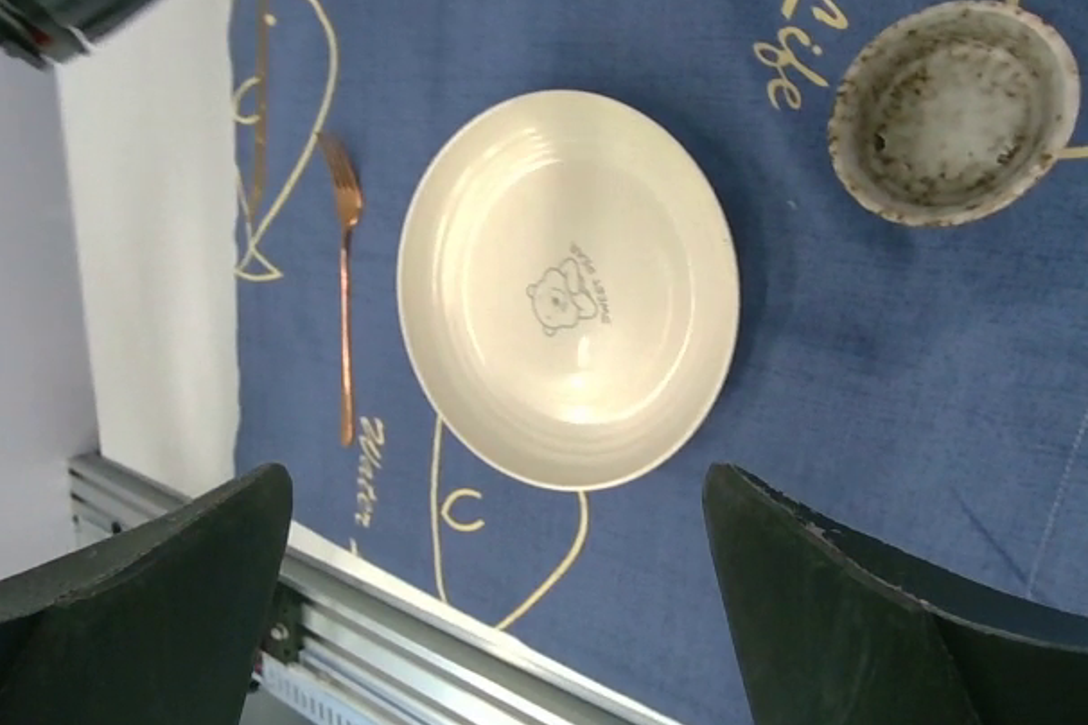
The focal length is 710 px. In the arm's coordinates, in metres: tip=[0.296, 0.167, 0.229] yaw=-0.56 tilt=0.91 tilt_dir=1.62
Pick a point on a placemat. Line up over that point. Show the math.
Placemat: at (905, 392)
Going straight down, the gripper lands at: (772, 362)
Error right in the image ≈ 0.054 m
Error up in the image ≈ -0.007 m
Image right, in the arm's axes = (cos(yaw), sin(yaw)) = (cos(-0.56), sin(-0.56)) = (0.847, -0.531)
Image up, in the arm's axes = (-sin(yaw), cos(yaw)) = (0.531, 0.847)
Move = error right × image right + error up × image up = 0.054 × (0.847, -0.531) + (-0.007) × (0.531, 0.847) = (0.042, -0.035) m
Goal = tip + move = (0.296, 0.167) + (0.042, -0.035) = (0.338, 0.132) m
Distance to move = √(0.042² + (-0.035)²) = 0.055 m
Already lined up (within 0.02 m)? 0.055 ≥ 0.02, so no
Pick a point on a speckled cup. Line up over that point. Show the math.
Speckled cup: at (957, 103)
Going straight down, the gripper lands at: (772, 362)
Error right in the image ≈ 0.062 m
Error up in the image ≈ 0.104 m
Image right, in the arm's axes = (cos(yaw), sin(yaw)) = (cos(-0.56), sin(-0.56)) = (0.847, -0.531)
Image up, in the arm's axes = (-sin(yaw), cos(yaw)) = (0.531, 0.847)
Move = error right × image right + error up × image up = 0.062 × (0.847, -0.531) + 0.104 × (0.531, 0.847) = (0.108, 0.055) m
Goal = tip + move = (0.296, 0.167) + (0.108, 0.055) = (0.404, 0.222) m
Distance to move = √(0.108² + 0.055²) = 0.121 m
Already lined up (within 0.02 m)? 0.121 ≥ 0.02, so no
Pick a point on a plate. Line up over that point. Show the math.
Plate: at (571, 300)
Going straight down, the gripper lands at: (772, 362)
Error right in the image ≈ -0.105 m
Error up in the image ≈ 0.023 m
Image right, in the arm's axes = (cos(yaw), sin(yaw)) = (cos(-0.56), sin(-0.56)) = (0.847, -0.531)
Image up, in the arm's axes = (-sin(yaw), cos(yaw)) = (0.531, 0.847)
Move = error right × image right + error up × image up = -0.105 × (0.847, -0.531) + 0.023 × (0.531, 0.847) = (-0.077, 0.075) m
Goal = tip + move = (0.296, 0.167) + (-0.077, 0.075) = (0.219, 0.242) m
Distance to move = √((-0.077)² + 0.075²) = 0.107 m
Already lined up (within 0.02 m)? 0.107 ≥ 0.02, so no
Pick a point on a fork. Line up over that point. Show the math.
Fork: at (347, 192)
Going straight down, the gripper lands at: (772, 362)
Error right in the image ≈ -0.273 m
Error up in the image ≈ 0.086 m
Image right, in the arm's axes = (cos(yaw), sin(yaw)) = (cos(-0.56), sin(-0.56)) = (0.847, -0.531)
Image up, in the arm's axes = (-sin(yaw), cos(yaw)) = (0.531, 0.847)
Move = error right × image right + error up × image up = -0.273 × (0.847, -0.531) + 0.086 × (0.531, 0.847) = (-0.186, 0.218) m
Goal = tip + move = (0.296, 0.167) + (-0.186, 0.218) = (0.110, 0.385) m
Distance to move = √((-0.186)² + 0.218²) = 0.287 m
Already lined up (within 0.02 m)? 0.287 ≥ 0.02, so no
